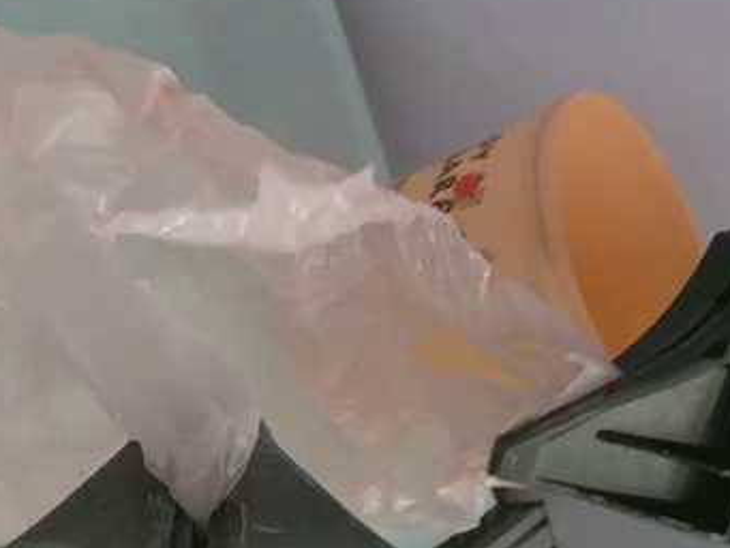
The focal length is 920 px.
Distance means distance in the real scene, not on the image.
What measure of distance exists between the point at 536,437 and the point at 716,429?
0.06 metres

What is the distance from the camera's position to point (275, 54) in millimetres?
805

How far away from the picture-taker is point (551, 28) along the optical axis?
0.86 meters

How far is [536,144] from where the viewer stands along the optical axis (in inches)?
23.16

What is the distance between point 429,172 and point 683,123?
276mm

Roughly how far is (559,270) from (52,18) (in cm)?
37.5

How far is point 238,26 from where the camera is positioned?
30.56 inches

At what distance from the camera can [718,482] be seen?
1.104ft

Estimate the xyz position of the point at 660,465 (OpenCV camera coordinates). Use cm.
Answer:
(9.9, 6.6, 33.5)

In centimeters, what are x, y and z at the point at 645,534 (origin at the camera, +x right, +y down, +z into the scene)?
(24.8, 23.7, 88.3)

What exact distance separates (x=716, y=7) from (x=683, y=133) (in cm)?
10.2

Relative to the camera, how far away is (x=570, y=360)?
33.5 cm

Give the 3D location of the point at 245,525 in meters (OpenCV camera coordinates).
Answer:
(-0.011, 0.023, 0.084)

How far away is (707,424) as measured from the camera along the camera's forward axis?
0.34m

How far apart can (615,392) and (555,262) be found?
22.7 centimetres

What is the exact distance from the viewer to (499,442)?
32.6 centimetres

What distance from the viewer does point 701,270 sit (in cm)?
35.8

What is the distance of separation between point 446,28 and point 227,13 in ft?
0.80
